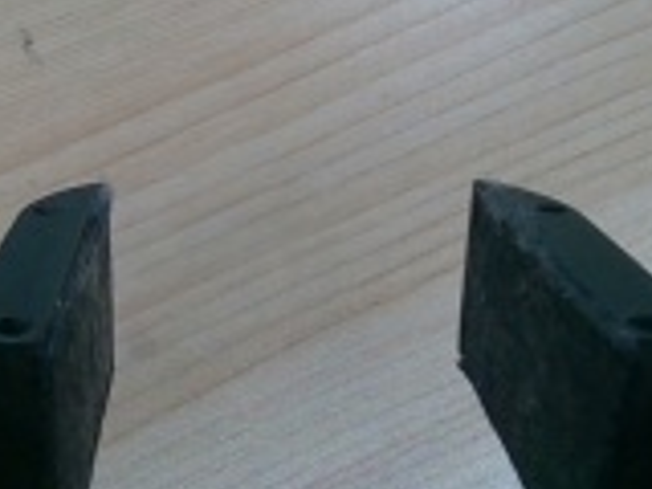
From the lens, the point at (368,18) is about 226 mm away.
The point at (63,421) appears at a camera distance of 75 mm.
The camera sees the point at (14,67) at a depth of 224 mm.
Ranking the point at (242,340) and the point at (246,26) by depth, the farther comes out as the point at (246,26).
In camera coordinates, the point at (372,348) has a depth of 174 mm.
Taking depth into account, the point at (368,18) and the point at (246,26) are 31 mm apart.
